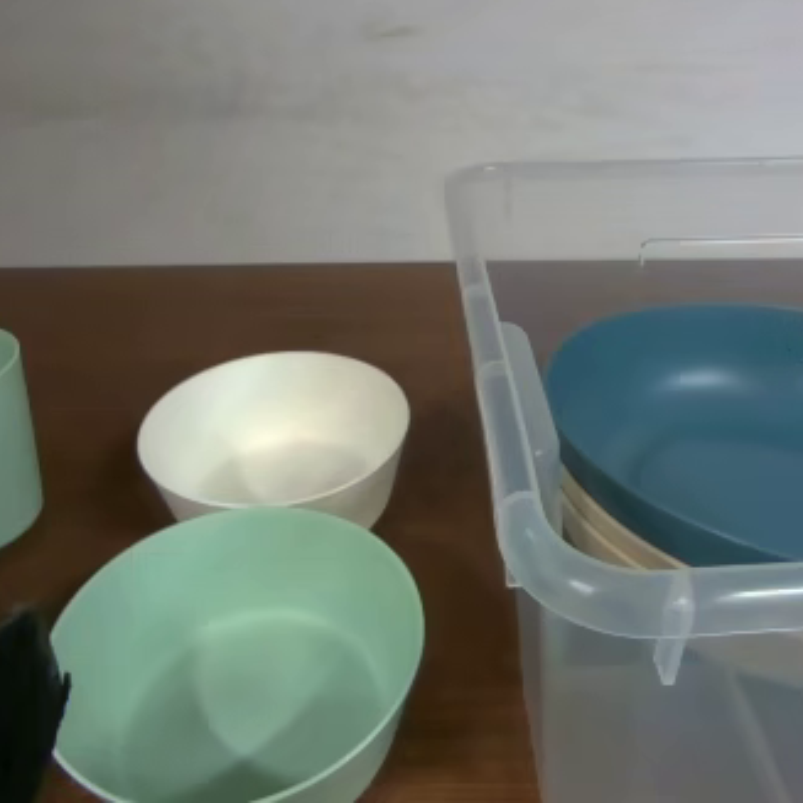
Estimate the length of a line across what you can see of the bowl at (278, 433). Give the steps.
True span ≈ 11.5 cm
Edges: (141, 432), (401, 440)
Span in pixels = √((401 - 141)² + (440 - 432)²) = 260 px
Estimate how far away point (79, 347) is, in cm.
52.0
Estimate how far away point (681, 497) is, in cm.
33.5
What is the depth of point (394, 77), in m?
0.566
